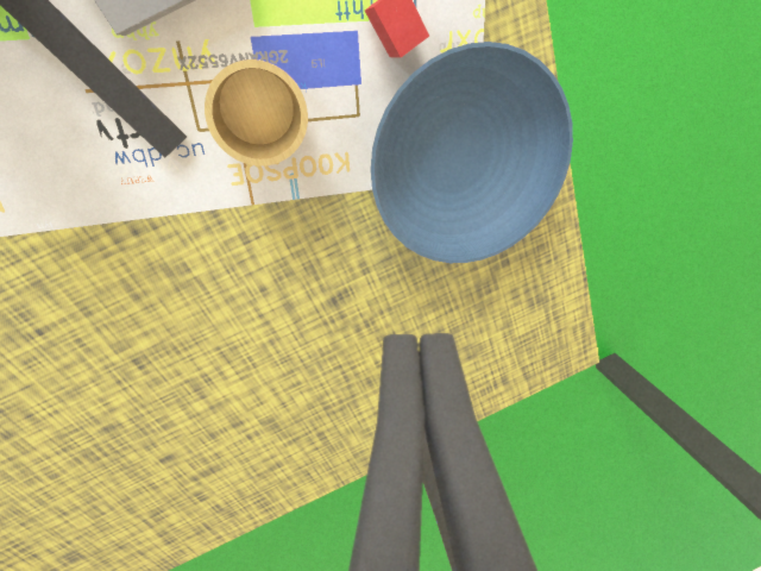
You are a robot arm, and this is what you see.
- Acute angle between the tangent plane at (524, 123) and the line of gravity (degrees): 52
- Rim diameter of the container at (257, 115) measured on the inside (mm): 56
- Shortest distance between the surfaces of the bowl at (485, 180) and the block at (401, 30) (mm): 13
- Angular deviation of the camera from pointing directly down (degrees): 31
